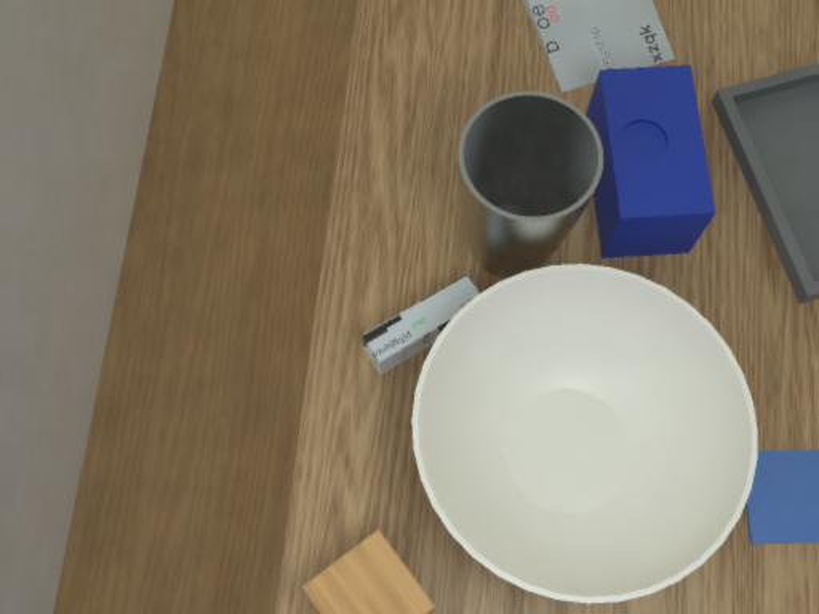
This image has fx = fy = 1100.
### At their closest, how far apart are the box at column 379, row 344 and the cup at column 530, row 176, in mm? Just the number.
14

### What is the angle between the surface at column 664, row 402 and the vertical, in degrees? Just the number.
48

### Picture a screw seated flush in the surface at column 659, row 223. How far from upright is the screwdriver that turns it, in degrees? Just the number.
89

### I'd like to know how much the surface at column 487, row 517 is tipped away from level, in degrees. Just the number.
46

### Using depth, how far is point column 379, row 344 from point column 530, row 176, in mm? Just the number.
138

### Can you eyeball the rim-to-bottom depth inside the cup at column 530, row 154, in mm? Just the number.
115

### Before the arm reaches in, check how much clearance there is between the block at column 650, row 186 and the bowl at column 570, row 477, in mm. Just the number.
34

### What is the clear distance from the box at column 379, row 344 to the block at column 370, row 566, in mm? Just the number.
98

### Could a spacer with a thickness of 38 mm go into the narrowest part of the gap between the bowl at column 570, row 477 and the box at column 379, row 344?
No.

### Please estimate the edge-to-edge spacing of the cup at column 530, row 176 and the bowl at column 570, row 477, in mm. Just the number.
11

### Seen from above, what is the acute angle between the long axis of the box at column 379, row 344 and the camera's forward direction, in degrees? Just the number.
58

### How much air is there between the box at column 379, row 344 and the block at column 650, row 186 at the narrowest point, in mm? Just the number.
84

